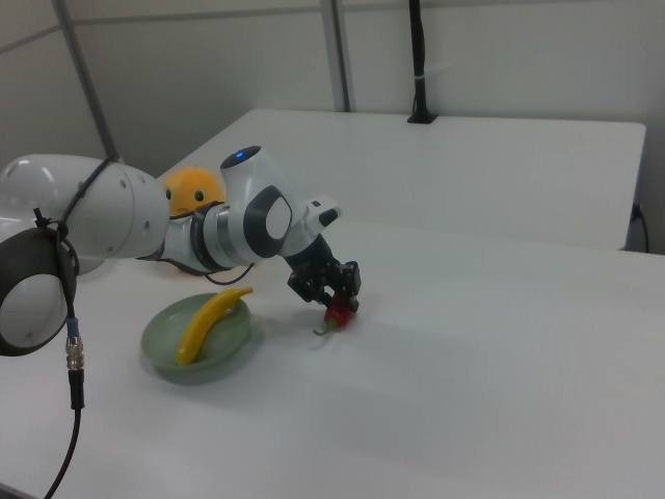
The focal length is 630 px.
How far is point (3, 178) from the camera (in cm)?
61.6
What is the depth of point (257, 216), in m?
0.88
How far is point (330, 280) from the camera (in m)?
1.07
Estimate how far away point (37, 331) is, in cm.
54.9
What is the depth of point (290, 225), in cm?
97.7
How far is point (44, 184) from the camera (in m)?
0.60
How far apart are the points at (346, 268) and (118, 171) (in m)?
0.47
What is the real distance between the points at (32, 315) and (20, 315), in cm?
1.0
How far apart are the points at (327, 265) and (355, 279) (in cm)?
5.4
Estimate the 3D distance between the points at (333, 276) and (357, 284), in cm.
5.2
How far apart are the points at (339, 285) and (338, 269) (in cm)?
3.9
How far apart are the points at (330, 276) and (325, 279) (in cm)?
1.1
